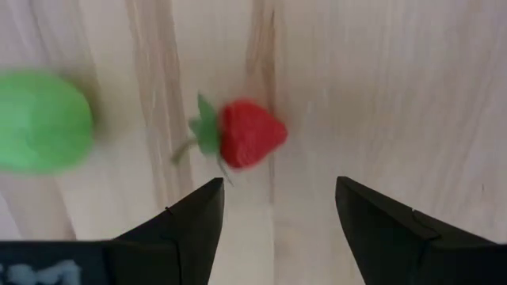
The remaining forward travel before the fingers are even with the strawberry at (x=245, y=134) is 0.010 meters.
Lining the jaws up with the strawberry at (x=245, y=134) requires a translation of 0.014 meters to the left and 0.020 meters up.
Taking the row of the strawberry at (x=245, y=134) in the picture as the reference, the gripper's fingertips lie below it.
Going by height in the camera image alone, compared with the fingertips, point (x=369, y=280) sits lower.
